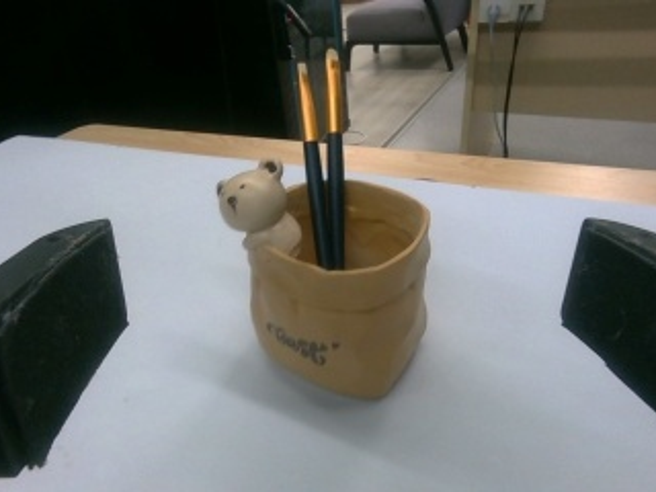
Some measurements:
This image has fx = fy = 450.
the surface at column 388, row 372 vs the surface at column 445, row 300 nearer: The surface at column 388, row 372.
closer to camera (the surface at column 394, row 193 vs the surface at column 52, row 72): The surface at column 394, row 193.
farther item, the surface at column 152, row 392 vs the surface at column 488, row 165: The surface at column 488, row 165.
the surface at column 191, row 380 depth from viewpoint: 22.3 cm.
